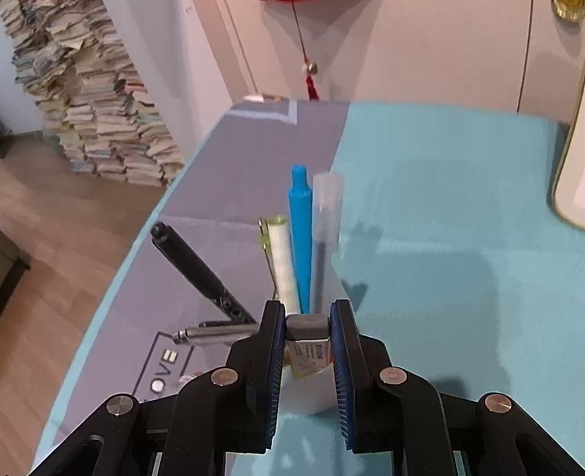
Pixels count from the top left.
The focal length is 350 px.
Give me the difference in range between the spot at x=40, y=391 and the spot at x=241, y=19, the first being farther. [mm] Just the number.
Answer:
285
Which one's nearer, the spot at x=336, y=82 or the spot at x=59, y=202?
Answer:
spot at x=336, y=82
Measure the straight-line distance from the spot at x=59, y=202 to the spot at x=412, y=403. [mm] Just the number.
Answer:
1763
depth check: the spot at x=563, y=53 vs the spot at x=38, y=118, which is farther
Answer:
spot at x=38, y=118
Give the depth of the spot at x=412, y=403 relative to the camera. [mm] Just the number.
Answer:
68
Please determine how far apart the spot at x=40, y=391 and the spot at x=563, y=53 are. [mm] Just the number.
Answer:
1549
